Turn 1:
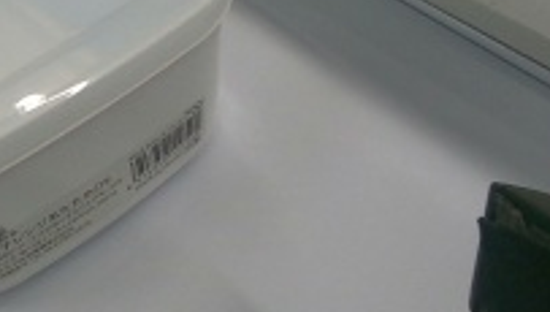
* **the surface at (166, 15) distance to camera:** 13.2 centimeters
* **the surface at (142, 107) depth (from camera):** 14.2 centimeters
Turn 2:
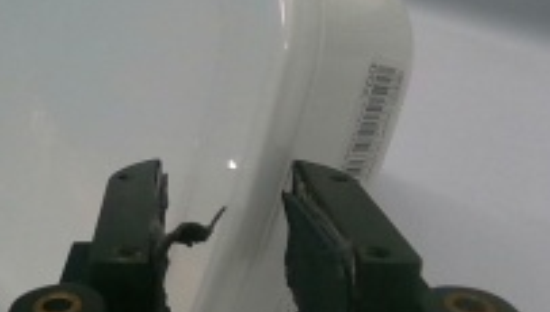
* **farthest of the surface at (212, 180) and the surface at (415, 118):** the surface at (415, 118)
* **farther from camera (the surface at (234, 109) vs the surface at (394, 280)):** the surface at (234, 109)
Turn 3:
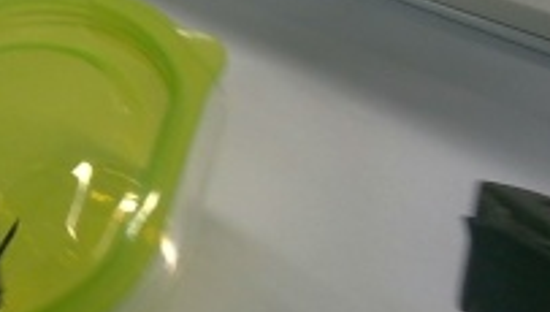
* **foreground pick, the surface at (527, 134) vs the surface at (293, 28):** the surface at (527, 134)
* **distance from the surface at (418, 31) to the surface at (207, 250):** 10.6 centimeters
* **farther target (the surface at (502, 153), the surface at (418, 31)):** the surface at (418, 31)
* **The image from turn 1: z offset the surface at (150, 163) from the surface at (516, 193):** 6.9 centimeters
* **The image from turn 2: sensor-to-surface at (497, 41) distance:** 21.0 centimeters
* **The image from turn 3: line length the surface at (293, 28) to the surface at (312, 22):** 0.7 centimeters
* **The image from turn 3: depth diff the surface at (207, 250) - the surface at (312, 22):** -4.7 centimeters
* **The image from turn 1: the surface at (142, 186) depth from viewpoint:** 16.6 centimeters
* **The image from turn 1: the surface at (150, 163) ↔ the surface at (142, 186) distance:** 0.8 centimeters
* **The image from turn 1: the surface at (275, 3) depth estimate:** 23.0 centimeters
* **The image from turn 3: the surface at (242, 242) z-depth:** 17.4 centimeters
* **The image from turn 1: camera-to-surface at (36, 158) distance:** 12.6 centimeters
